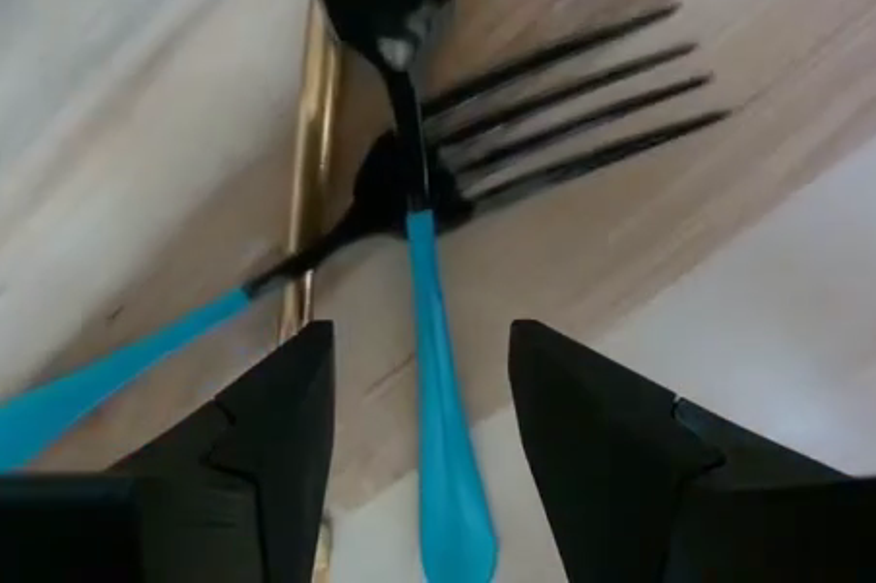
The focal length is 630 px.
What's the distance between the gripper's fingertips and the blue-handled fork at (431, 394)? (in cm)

around 2.1 centimeters

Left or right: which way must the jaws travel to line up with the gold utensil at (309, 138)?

left

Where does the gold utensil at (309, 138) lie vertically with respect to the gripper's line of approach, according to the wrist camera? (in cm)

up 3.5 centimeters

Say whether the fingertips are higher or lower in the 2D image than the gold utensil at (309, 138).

lower

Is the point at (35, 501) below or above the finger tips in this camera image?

below

